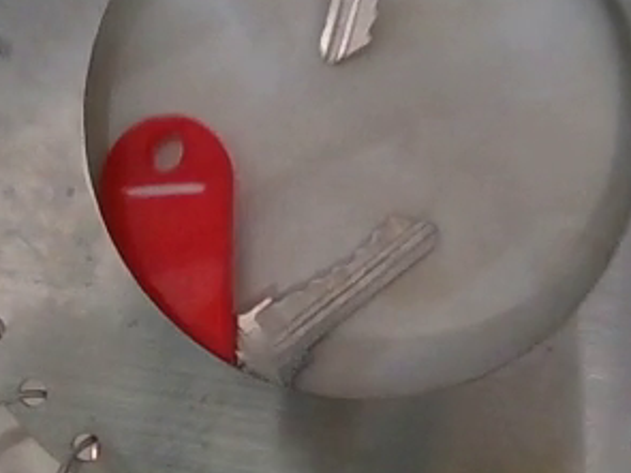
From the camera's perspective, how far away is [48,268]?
13.1 centimetres

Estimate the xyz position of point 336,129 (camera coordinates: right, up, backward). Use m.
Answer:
(0.003, 0.017, -0.138)

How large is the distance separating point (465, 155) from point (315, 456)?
54 millimetres

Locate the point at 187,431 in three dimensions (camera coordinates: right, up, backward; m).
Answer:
(-0.020, -0.030, -0.129)

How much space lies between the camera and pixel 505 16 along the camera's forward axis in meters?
0.140

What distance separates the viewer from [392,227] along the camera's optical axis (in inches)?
5.37

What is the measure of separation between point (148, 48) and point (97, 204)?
27 millimetres

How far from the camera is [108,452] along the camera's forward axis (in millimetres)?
127

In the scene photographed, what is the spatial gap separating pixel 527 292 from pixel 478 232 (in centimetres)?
1.2

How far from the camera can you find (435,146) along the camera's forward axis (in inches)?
5.43

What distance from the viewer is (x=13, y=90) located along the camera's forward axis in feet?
0.445

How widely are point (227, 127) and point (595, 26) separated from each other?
6.2cm

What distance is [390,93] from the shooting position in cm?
13.8

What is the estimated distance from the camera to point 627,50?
5.52 inches

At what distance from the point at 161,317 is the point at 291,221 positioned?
0.026 metres

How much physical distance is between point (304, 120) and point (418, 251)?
0.028 meters

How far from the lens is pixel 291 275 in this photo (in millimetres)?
136

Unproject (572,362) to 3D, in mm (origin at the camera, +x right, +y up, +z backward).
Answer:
(41, -20, -135)
